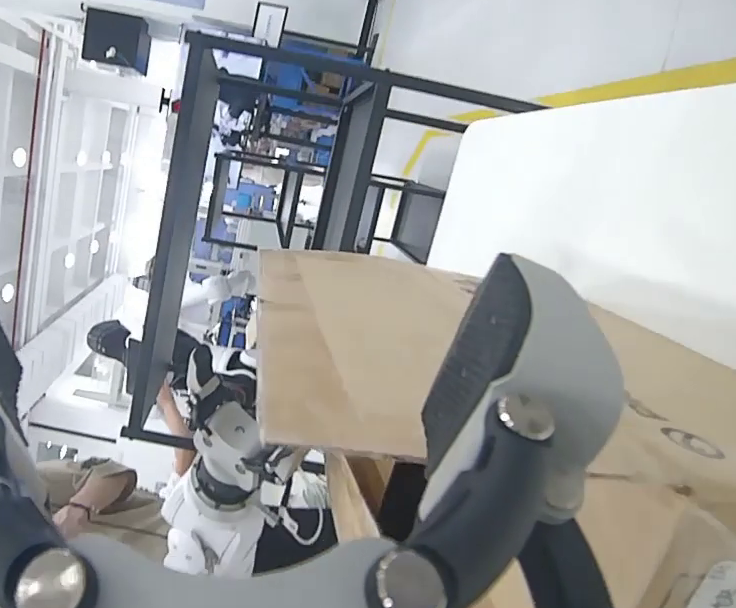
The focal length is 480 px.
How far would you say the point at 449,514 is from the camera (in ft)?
0.242

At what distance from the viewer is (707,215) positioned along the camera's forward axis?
34.4 cm

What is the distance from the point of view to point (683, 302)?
360 millimetres

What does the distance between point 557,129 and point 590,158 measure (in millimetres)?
69

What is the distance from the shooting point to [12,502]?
0.062 metres

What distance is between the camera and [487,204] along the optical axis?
643 millimetres

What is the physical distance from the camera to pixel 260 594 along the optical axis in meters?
0.065

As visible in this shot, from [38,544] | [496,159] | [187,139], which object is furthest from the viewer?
[187,139]

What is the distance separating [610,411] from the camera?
8.5cm

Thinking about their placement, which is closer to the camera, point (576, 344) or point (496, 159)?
point (576, 344)

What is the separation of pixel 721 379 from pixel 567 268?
0.195 metres

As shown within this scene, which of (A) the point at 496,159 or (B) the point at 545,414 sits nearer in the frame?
(B) the point at 545,414

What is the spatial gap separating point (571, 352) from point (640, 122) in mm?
395

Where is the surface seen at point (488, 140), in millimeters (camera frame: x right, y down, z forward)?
(156, -209, 657)

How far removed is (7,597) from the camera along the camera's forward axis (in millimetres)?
56

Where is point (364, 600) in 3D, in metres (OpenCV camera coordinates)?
(-0.001, 0.038, 0.067)

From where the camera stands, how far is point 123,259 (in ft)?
18.644

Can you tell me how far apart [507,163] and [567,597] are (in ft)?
1.883

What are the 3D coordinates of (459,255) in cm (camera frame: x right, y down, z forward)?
(12.0, -6.1, 70.0)

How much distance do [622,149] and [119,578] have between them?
1.513 ft

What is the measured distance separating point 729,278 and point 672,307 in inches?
1.84

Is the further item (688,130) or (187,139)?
(187,139)

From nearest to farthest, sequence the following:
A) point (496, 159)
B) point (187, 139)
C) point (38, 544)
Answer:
point (38, 544), point (496, 159), point (187, 139)
